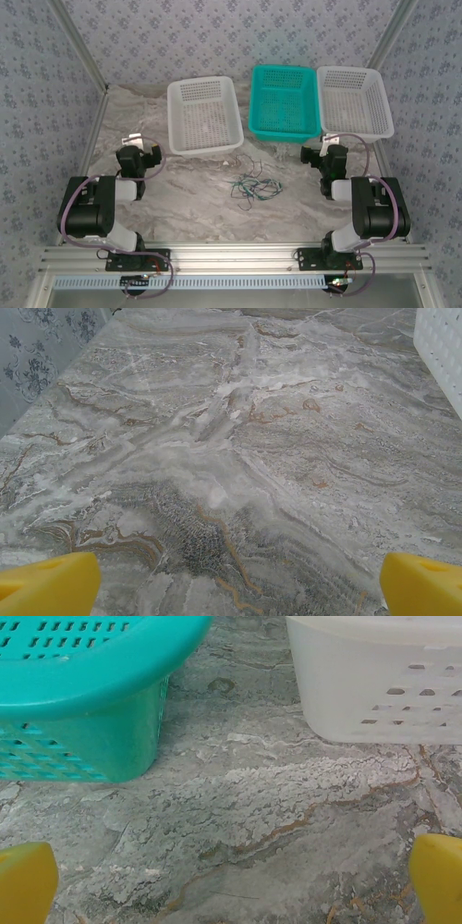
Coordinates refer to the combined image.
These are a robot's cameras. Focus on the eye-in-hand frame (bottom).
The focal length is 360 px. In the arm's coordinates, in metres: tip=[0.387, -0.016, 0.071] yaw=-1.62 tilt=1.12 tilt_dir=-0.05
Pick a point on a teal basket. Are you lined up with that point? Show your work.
Teal basket: pixel (70, 672)
Where the gripper would land if it went straight down: (234, 903)
Gap right in the picture ≈ -0.029 m
Gap up in the picture ≈ 0.018 m
Picture right, in the arm's axes = (cos(yaw), sin(yaw)) = (cos(-1.62), sin(-1.62)) = (-0.049, -0.999)
Picture up, in the arm's axes = (-sin(yaw), cos(yaw)) = (0.999, -0.049)
Move = gap right × picture right + gap up × picture up = -0.029 × (-0.049, -0.999) + 0.018 × (0.999, -0.049) = (0.019, 0.028) m
New position = tip + move = (0.387, -0.016) + (0.019, 0.028) = (0.406, 0.012) m
Length of the move = √(0.019² + 0.028²) = 0.034 m
Lined up (within 0.02 m)? 0.034 ≥ 0.02, so no
